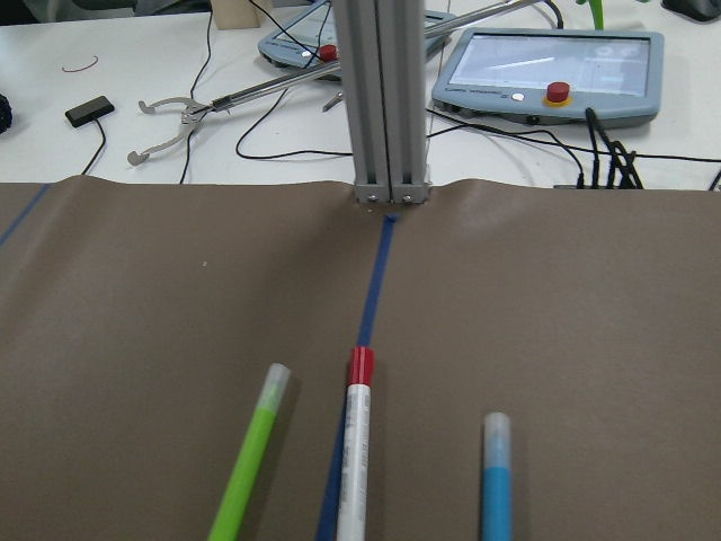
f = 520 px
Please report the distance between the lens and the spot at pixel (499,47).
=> 83.7 cm.
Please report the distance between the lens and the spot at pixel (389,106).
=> 41.0 cm.
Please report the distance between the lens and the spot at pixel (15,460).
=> 35.5 cm.
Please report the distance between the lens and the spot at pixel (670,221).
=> 43.5 cm.
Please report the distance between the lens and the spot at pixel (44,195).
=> 56.7 cm.
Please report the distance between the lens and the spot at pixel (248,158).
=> 76.1 cm.
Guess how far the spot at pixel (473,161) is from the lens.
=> 69.3 cm.
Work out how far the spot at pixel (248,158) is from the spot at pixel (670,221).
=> 54.9 cm.
